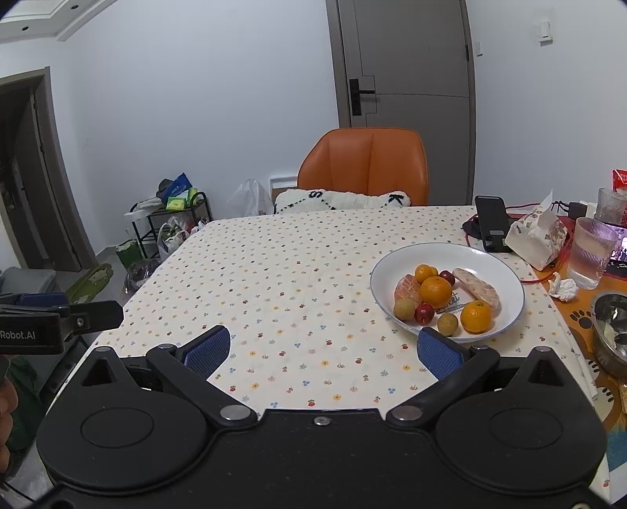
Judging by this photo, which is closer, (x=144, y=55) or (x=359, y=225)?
(x=359, y=225)

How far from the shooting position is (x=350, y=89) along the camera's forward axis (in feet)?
5.084

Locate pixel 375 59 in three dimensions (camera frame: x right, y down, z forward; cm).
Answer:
(31.4, -119.5, 143.2)

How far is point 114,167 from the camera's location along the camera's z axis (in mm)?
1919

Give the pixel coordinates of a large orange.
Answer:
(436, 292)

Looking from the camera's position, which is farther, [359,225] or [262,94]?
[262,94]

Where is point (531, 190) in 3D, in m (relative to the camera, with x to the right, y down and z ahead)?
(0.931, -0.310, 1.040)

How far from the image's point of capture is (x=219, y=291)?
448mm

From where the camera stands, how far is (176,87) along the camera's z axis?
1.594 meters

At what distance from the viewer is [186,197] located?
1.895 m

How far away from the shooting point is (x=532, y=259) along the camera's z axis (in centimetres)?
40.3

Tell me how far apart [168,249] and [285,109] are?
116.1 cm

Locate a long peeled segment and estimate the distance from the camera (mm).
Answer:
(476, 287), 337 mm

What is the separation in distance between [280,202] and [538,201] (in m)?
1.077

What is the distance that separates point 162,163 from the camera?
1.892m

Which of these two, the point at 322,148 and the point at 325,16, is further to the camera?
the point at 325,16

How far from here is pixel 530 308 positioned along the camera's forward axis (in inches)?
12.71

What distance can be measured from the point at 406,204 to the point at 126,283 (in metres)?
1.916

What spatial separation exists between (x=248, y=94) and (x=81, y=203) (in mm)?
1884
